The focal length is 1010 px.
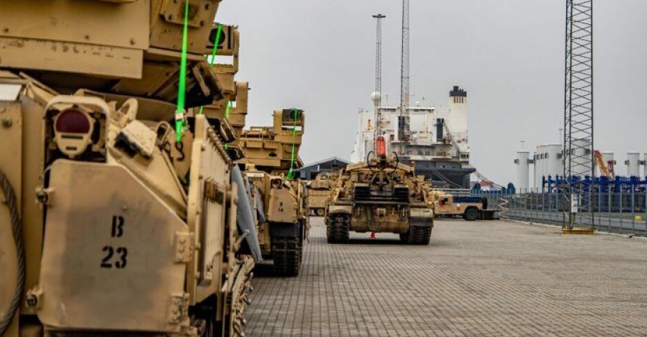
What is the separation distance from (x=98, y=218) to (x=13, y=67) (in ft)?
7.74

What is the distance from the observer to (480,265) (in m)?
21.9

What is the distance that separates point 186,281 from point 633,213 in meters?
36.8

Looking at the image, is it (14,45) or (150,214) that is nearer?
(150,214)

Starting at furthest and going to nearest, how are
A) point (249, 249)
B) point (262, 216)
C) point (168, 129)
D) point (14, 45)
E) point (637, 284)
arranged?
1. point (637, 284)
2. point (262, 216)
3. point (249, 249)
4. point (14, 45)
5. point (168, 129)

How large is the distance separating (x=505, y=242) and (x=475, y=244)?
7.42 feet

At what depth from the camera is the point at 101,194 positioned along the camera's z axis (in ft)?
15.6

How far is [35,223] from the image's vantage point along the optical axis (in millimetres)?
4950

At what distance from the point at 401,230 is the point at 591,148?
1802 centimetres

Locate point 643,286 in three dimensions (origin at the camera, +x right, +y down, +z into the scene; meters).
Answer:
(5.48, 2.03, 17.32)

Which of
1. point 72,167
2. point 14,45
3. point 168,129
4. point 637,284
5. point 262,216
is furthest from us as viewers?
point 637,284

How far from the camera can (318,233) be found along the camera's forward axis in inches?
1532

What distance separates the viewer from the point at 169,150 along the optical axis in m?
5.65

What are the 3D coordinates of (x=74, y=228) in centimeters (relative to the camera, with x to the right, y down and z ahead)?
(-117, 28, 476)

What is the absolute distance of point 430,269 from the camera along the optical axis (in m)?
20.5

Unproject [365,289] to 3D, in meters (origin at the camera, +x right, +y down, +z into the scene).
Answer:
(0.67, 1.94, 16.14)

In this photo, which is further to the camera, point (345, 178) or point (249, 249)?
point (345, 178)

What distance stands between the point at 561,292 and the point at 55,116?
41.8ft

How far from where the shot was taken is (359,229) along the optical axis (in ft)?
101

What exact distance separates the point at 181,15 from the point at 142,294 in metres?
2.93

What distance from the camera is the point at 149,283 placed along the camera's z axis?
4.81 metres

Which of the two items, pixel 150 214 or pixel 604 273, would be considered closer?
pixel 150 214

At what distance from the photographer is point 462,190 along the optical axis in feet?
255
